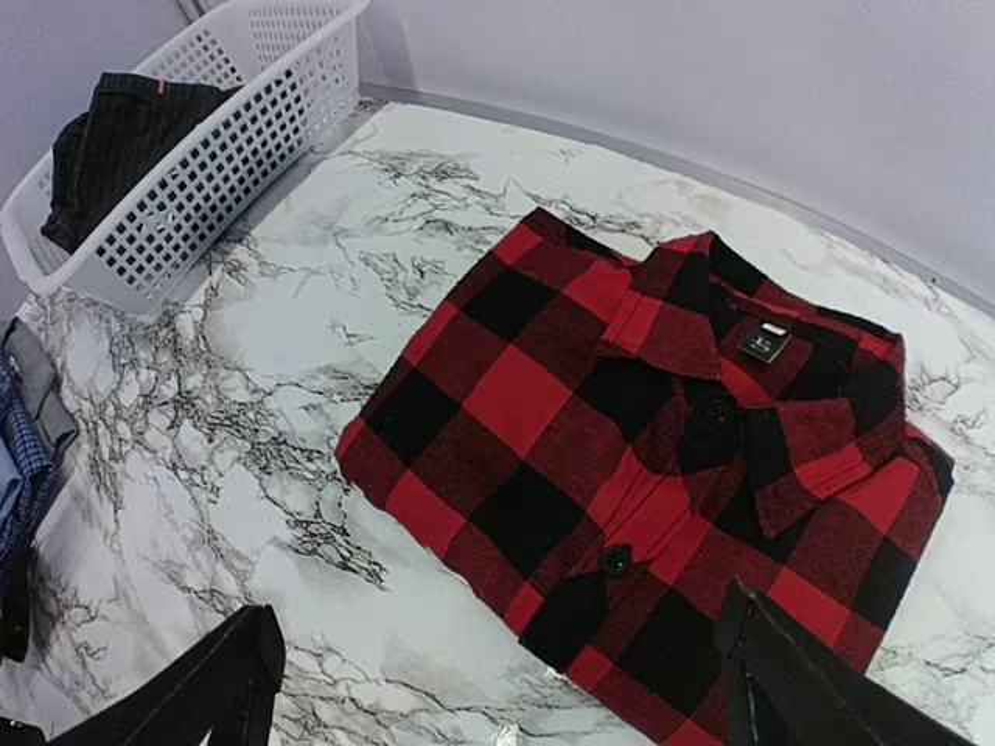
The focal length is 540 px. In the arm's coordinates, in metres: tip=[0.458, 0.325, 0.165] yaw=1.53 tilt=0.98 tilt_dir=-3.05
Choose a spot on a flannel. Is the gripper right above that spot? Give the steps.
Flannel: pixel (576, 434)
Going straight down, the gripper lands at: (544, 641)
Error right in the image: about 0.017 m
Error up in the image: about 0.087 m
Image right, in the arm's axes = (cos(yaw), sin(yaw)) = (cos(1.53), sin(1.53)) = (0.041, 0.999)
Image up, in the arm's axes = (-sin(yaw), cos(yaw)) = (-0.999, 0.041)
Move = error right * image right + error up * image up = 0.017 * (0.041, 0.999) + 0.087 * (-0.999, 0.041) = (-0.086, 0.021) m
New position = tip + move = (0.458, 0.325) + (-0.086, 0.021) = (0.372, 0.346) m
Length of the move = sqrt((-0.086)^2 + 0.021^2) = 0.089 m
Lined up (within 0.02 m)? 0.089 >= 0.02, so no
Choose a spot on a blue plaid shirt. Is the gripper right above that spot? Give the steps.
Blue plaid shirt: pixel (33, 459)
Going straight down, the gripper lands at: (544, 641)
Error right in the image: about -0.360 m
Error up in the image: about 0.087 m
Image right, in the arm's axes = (cos(yaw), sin(yaw)) = (cos(1.53), sin(1.53)) = (0.041, 0.999)
Image up, in the arm's axes = (-sin(yaw), cos(yaw)) = (-0.999, 0.041)
Move = error right * image right + error up * image up = -0.360 * (0.041, 0.999) + 0.087 * (-0.999, 0.041) = (-0.102, -0.356) m
New position = tip + move = (0.458, 0.325) + (-0.102, -0.356) = (0.356, -0.031) m
Length of the move = sqrt((-0.102)^2 + (-0.356)^2) = 0.370 m
Lined up (within 0.02 m)? 0.370 >= 0.02, so no
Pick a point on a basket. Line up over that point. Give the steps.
Basket: pixel (146, 241)
Going straight down, the gripper lands at: (544, 641)
Error right in the image: about -0.262 m
Error up in the image: about 0.239 m
Image right, in the arm's axes = (cos(yaw), sin(yaw)) = (cos(1.53), sin(1.53)) = (0.041, 0.999)
Image up, in the arm's axes = (-sin(yaw), cos(yaw)) = (-0.999, 0.041)
Move = error right * image right + error up * image up = -0.262 * (0.041, 0.999) + 0.239 * (-0.999, 0.041) = (-0.250, -0.252) m
New position = tip + move = (0.458, 0.325) + (-0.250, -0.252) = (0.208, 0.073) m
Length of the move = sqrt((-0.250)^2 + (-0.252)^2) = 0.355 m
Already lined up (within 0.02 m)? 0.355 >= 0.02, so no
